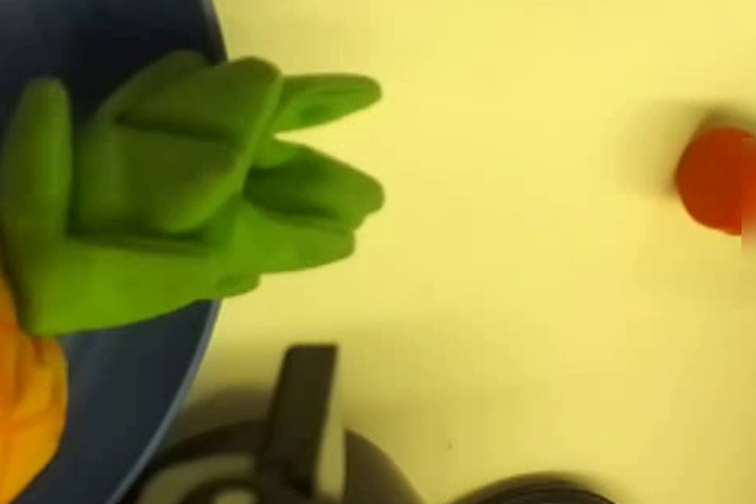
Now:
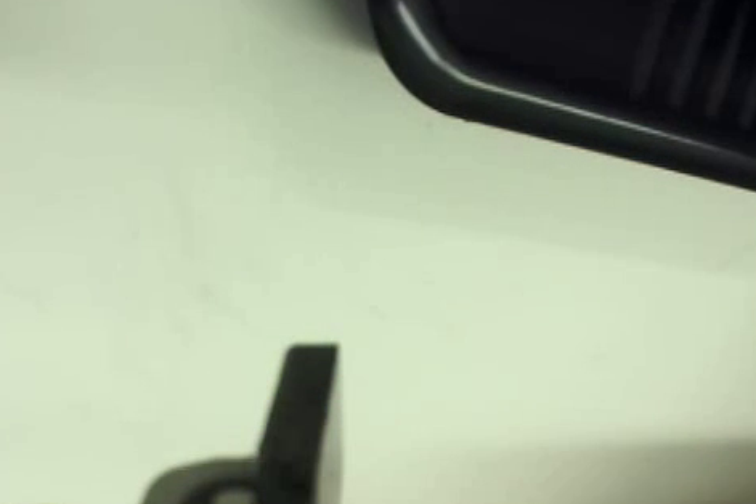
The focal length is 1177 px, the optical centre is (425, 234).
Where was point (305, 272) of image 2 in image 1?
out of view
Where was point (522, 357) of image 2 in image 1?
out of view
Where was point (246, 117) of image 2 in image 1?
out of view
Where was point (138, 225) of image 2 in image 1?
out of view
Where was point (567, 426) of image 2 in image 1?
out of view
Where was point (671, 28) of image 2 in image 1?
out of view
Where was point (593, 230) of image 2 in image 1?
out of view
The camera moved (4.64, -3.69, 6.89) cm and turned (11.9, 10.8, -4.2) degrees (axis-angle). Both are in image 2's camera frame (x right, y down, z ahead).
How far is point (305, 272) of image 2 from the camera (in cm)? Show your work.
Same point in image 1: out of view, so can't triangulate
Depth by eye ≈ 28.5 cm
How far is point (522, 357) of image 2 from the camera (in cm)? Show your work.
Same point in image 1: out of view, so can't triangulate
Depth by eye ≈ 34.0 cm
